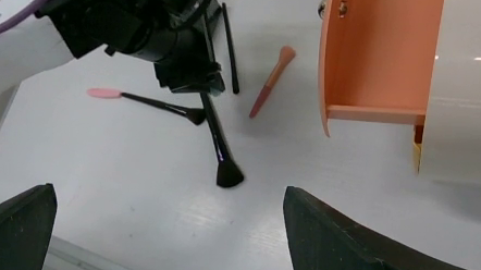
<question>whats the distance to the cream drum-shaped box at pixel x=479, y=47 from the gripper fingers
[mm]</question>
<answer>250 millimeters.</answer>
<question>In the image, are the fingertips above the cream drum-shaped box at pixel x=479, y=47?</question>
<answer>No.</answer>
